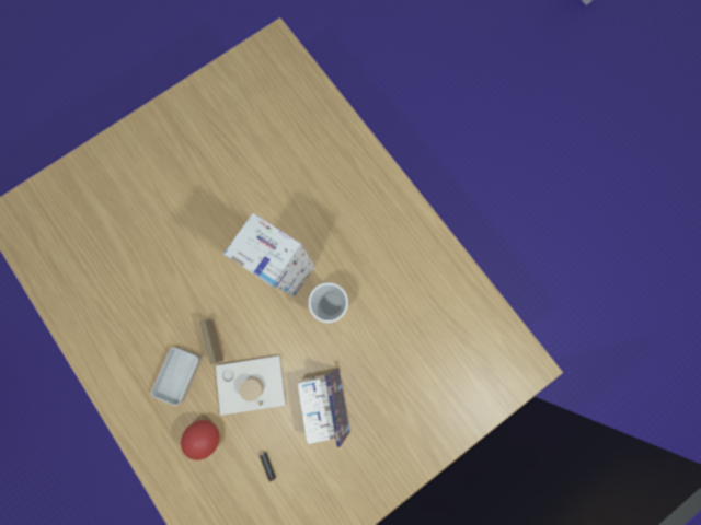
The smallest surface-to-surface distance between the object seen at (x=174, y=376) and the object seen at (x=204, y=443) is 4.5 centimeters.
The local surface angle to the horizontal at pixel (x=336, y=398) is 75°.
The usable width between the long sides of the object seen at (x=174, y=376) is 5.5 centimeters.
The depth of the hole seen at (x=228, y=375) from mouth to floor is 0.9 centimeters.
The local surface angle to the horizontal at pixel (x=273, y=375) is 0°.
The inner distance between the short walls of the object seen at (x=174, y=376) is 9.4 centimeters.
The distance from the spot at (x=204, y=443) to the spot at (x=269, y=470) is 13.2 centimeters.
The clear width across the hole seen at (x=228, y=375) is 2.4 centimeters.
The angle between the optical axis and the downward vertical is 9°.
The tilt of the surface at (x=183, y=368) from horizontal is 0°.
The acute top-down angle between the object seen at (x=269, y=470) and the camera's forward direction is 24°.
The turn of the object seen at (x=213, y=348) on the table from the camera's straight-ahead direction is 18°.
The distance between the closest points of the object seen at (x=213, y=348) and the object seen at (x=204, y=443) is 10.1 centimeters.
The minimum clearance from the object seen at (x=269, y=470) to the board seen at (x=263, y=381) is 7.9 centimeters.
